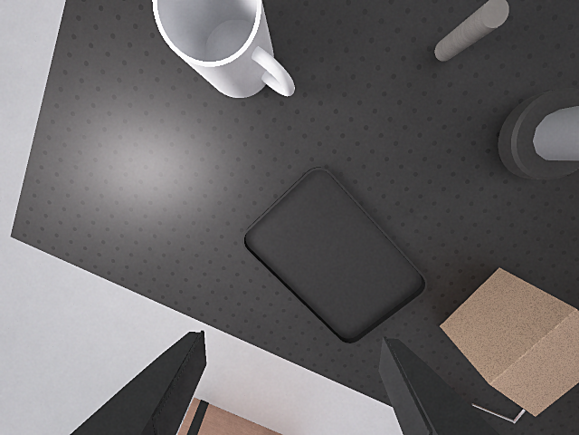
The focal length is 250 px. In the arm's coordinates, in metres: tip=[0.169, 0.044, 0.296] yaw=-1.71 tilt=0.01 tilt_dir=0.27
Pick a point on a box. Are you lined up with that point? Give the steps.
Box: at (518, 340)
Going straight down, the gripper lands at: (295, 226)
Gap right in the image: about 0.221 m
Gap up in the image: about -0.090 m
Image right, in the arm's axes = (cos(yaw), sin(yaw)) = (cos(-1.71), sin(-1.71)) = (-0.139, -0.990)
Image up, in the arm's axes = (-sin(yaw), cos(yaw)) = (0.990, -0.139)
Move = gap right * image right + gap up * image up = 0.221 * (-0.139, -0.990) + (-0.090) * (0.990, -0.139) = (-0.120, -0.206) m
Goal = tip + move = (0.169, 0.044) + (-0.120, -0.206) = (0.049, -0.162) m
Distance to move = sqrt((-0.120)^2 + (-0.206)^2) = 0.238 m
Lined up (within 0.02 m)? 0.238 >= 0.02, so no
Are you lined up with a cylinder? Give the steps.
Cylinder: at (472, 29)
Going straight down, the gripper lands at: (295, 226)
Gap right in the image: about 0.141 m
Gap up in the image: about 0.184 m
Image right, in the arm's axes = (cos(yaw), sin(yaw)) = (cos(-1.71), sin(-1.71)) = (-0.139, -0.990)
Image up, in the arm's axes = (-sin(yaw), cos(yaw)) = (0.990, -0.139)
Move = gap right * image right + gap up * image up = 0.141 * (-0.139, -0.990) + 0.184 * (0.990, -0.139) = (0.163, -0.165) m
Goal = tip + move = (0.169, 0.044) + (0.163, -0.165) = (0.332, -0.121) m
Distance to move = sqrt(0.163^2 + (-0.165)^2) = 0.232 m
Lined up (within 0.02 m)? 0.232 >= 0.02, so no
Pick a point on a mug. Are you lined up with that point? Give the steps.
Mug: at (222, 39)
Going straight down, the gripper lands at: (295, 226)
Gap right in the image: about -0.080 m
Gap up in the image: about 0.198 m
Image right, in the arm's axes = (cos(yaw), sin(yaw)) = (cos(-1.71), sin(-1.71)) = (-0.139, -0.990)
Image up, in the arm's axes = (-sin(yaw), cos(yaw)) = (0.990, -0.139)
Move = gap right * image right + gap up * image up = -0.080 * (-0.139, -0.990) + 0.198 * (0.990, -0.139) = (0.207, 0.052) m
Goal = tip + move = (0.169, 0.044) + (0.207, 0.052) = (0.376, 0.096) m
Distance to move = sqrt(0.207^2 + 0.052^2) = 0.213 m
Lined up (within 0.02 m)? 0.213 >= 0.02, so no
